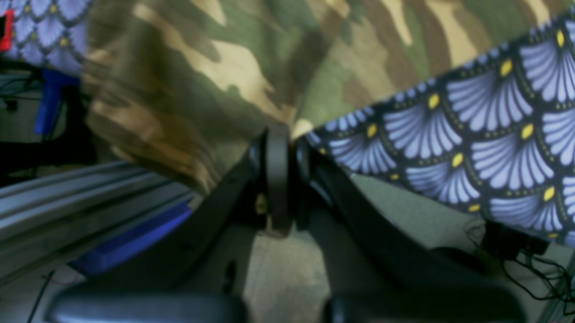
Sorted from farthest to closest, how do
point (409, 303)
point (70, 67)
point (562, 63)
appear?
point (70, 67), point (562, 63), point (409, 303)

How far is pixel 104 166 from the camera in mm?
257

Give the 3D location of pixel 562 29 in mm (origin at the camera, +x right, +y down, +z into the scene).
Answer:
(102, -49, 89)

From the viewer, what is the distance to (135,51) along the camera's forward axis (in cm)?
12.3

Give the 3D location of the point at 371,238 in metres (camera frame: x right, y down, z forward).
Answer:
(0.020, 0.018, 0.059)

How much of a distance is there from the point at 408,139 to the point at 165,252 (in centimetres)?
10.1

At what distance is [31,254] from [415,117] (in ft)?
0.866

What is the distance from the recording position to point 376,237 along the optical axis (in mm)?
60

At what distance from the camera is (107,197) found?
0.222m

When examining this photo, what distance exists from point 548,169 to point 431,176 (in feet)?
0.150

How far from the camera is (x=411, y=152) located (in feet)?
0.360

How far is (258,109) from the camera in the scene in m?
0.116

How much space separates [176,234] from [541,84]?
139mm

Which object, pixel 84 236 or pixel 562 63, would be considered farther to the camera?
pixel 84 236

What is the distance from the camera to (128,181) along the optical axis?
24.7cm

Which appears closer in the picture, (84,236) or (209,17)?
(209,17)

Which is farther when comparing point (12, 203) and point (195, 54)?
point (12, 203)

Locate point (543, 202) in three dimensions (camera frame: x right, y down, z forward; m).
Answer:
(0.113, 0.018, 0.107)

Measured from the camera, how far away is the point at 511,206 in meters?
0.109

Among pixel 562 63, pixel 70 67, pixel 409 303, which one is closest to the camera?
pixel 409 303

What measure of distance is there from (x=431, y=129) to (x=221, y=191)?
9.0 cm

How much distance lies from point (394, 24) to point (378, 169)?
0.062 meters

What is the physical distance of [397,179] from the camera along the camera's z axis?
11.9 centimetres
